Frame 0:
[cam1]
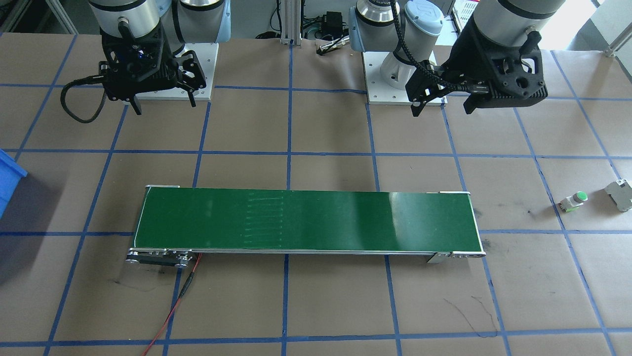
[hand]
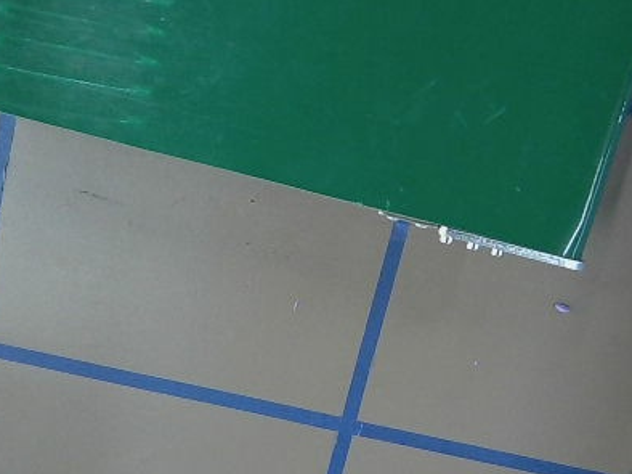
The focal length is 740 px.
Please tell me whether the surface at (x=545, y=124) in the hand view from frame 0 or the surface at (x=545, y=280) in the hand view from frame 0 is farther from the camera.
surface at (x=545, y=280) in the hand view from frame 0
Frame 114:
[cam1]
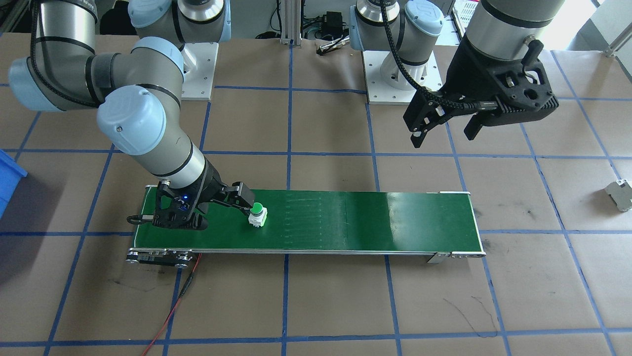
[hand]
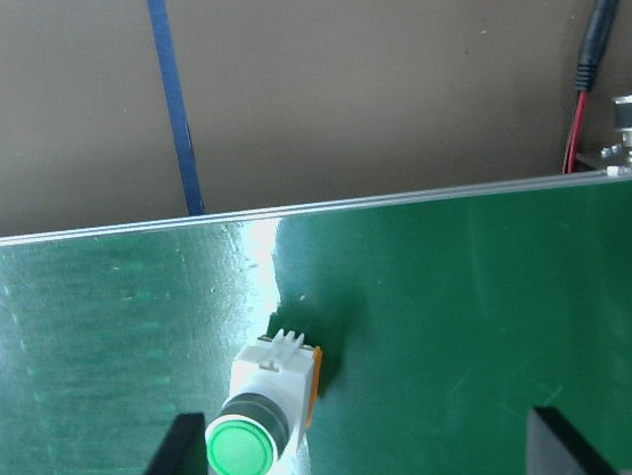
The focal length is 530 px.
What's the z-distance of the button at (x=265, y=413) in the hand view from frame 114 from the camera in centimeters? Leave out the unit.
20.1
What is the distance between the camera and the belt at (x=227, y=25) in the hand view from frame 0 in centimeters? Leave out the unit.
36.8
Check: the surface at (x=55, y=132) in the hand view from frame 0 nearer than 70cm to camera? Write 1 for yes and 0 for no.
1
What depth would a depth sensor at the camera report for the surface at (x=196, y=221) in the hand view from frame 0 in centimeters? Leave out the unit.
45.9
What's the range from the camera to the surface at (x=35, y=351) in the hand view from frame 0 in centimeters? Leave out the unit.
47.6
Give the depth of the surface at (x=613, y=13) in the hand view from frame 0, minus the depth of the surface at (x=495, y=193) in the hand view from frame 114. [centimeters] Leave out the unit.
16.3
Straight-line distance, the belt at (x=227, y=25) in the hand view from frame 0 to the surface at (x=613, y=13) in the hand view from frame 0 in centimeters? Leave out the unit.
19.4
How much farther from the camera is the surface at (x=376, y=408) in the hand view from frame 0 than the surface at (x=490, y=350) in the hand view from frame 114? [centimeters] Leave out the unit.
26.6
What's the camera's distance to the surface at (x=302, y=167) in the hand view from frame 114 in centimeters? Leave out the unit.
29.1
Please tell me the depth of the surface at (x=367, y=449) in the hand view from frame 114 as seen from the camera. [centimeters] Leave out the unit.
24.0
